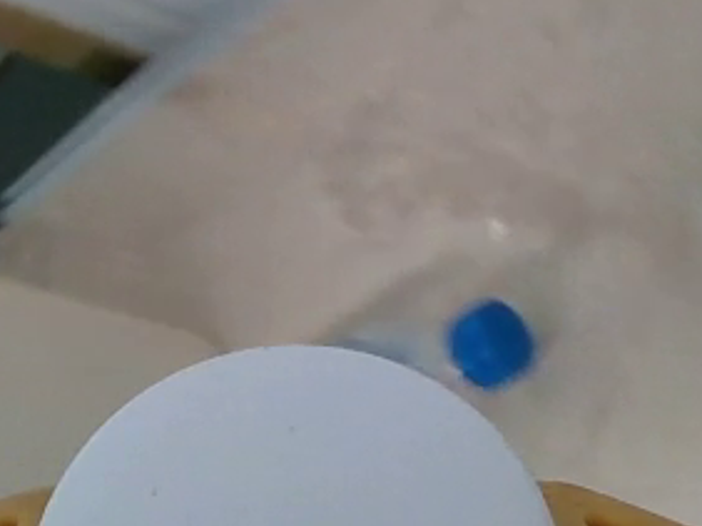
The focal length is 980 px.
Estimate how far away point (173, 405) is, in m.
0.079
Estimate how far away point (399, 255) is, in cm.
47.2
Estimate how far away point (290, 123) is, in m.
0.575
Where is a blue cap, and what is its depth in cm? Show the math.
Position in the image: (494, 340)
Edge pixels: (471, 306), (509, 382)
Size in pixels = √((509 - 471)² + (382 - 306)²) = 85 px
Physical size ≈ 3.1 cm
Distance from the camera = focal length · physical size / size in pixels = 980 · 3.1 / 85 = 35.7 cm
